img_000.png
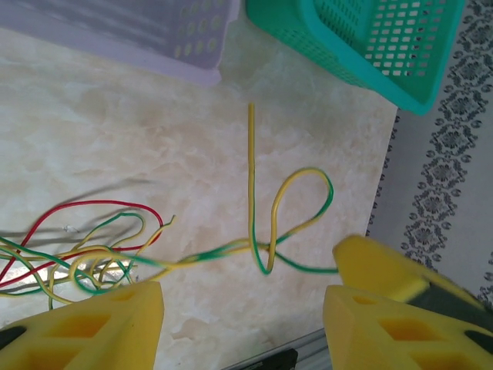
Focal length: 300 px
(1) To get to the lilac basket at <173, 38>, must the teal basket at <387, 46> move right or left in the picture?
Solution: left
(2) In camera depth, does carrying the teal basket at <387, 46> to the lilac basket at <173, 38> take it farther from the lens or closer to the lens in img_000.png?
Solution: closer
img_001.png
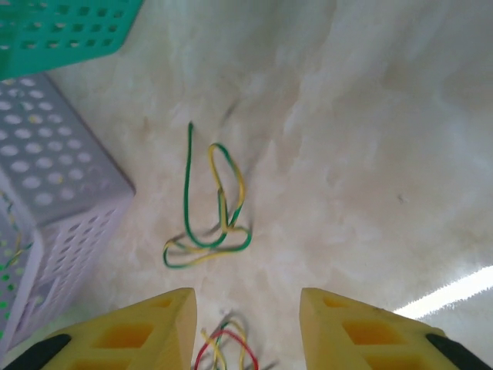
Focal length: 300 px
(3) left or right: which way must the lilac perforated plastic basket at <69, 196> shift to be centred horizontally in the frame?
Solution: right
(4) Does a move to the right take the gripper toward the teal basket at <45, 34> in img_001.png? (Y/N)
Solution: N
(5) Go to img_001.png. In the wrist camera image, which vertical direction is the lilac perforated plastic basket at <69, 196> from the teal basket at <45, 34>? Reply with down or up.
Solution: down
